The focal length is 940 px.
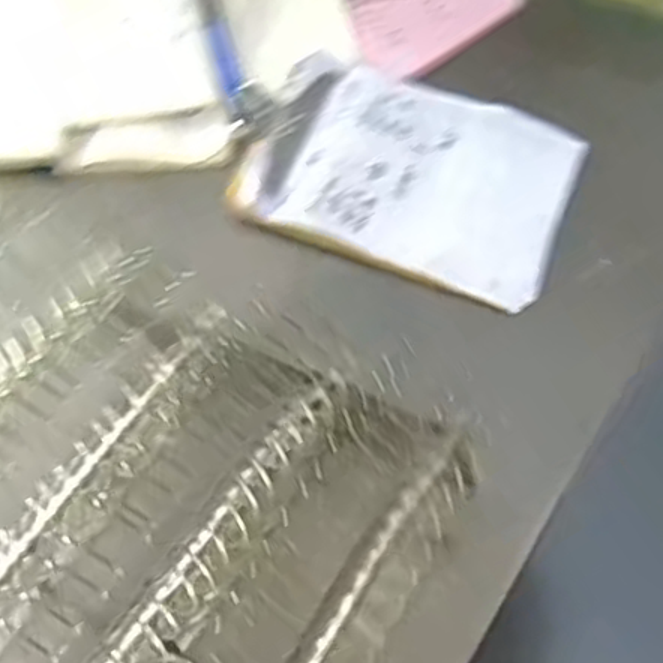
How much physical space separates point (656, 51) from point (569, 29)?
0.243ft

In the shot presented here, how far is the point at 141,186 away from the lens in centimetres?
67.6

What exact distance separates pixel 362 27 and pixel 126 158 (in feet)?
0.674

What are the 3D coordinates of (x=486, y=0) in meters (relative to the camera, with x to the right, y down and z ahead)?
(0.122, -0.260, 0.723)

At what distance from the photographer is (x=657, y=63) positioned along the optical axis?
0.772m

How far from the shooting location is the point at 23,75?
0.671 m

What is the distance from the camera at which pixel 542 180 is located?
0.645 m

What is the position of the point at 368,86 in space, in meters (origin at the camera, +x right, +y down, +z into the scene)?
(0.027, -0.182, 0.686)

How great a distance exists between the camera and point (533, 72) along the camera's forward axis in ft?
2.611

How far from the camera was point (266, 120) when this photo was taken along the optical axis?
66.0cm

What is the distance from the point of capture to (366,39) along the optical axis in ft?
2.311

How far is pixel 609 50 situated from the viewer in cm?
77.7

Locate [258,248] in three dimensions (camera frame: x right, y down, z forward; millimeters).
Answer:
(-51, -60, 670)

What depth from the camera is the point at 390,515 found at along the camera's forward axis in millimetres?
454
